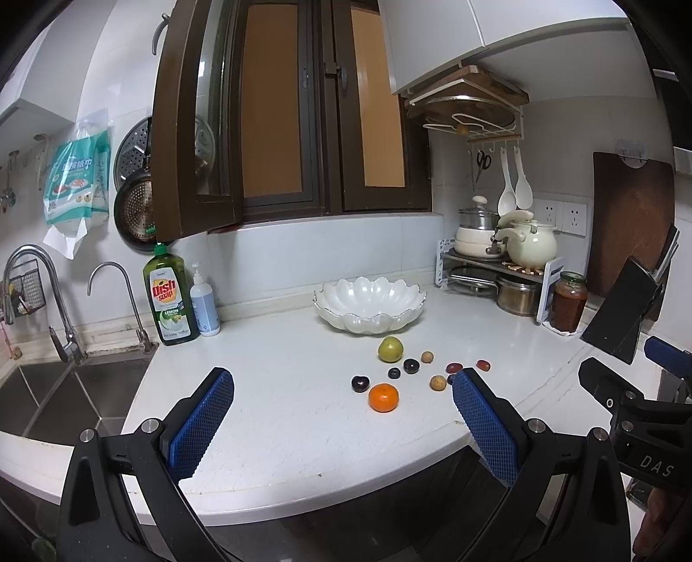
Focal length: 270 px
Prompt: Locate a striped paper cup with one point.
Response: No striped paper cup in view, so I can't say.

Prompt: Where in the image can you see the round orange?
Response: [383, 397]

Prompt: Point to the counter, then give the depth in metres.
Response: [277, 415], 0.359 m

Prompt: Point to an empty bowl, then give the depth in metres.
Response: [370, 304], 0.736 m

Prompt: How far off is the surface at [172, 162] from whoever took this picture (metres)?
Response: It's about 0.328 m away.

